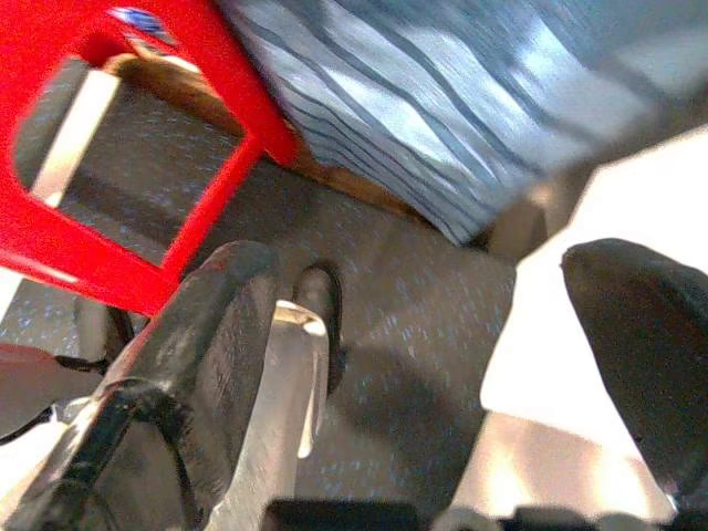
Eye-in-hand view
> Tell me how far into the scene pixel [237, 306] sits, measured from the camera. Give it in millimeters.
74 mm or so.
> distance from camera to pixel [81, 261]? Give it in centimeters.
Maybe 37 cm.
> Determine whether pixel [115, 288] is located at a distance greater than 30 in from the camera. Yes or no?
no
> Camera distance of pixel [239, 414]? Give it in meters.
0.07 m.
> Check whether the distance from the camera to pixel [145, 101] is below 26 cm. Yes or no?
no
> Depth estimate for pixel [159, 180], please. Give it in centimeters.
Pixel [159, 180] sits about 62 cm away.
